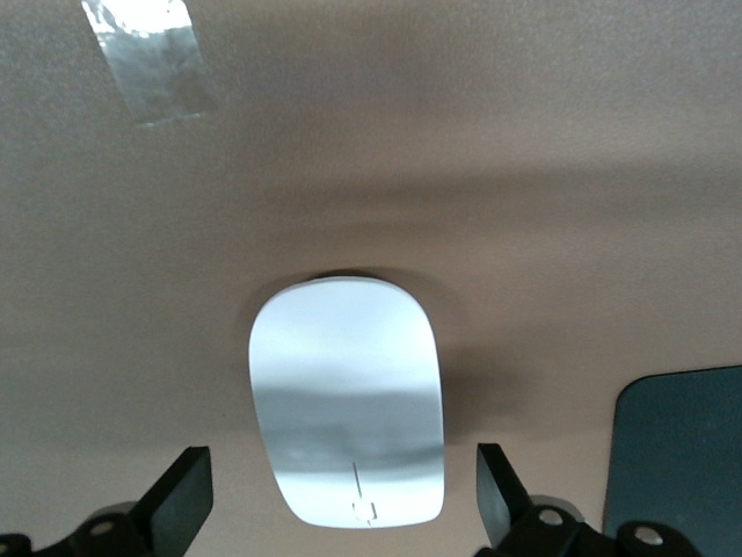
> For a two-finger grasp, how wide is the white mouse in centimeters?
6.1
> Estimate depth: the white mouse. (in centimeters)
14.2
